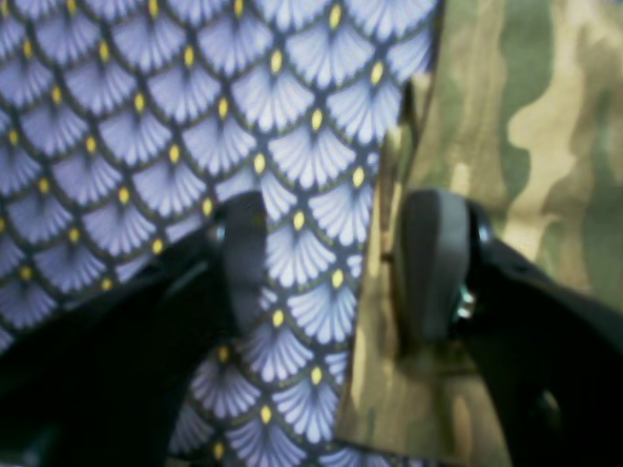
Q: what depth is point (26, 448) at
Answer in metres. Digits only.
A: 0.043
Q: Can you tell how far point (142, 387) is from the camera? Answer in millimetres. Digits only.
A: 68
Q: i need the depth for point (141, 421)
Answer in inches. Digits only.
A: 2.7
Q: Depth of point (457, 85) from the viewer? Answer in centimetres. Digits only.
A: 11.9
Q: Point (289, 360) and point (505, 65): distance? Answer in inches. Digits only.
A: 5.3
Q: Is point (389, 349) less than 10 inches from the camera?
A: Yes.
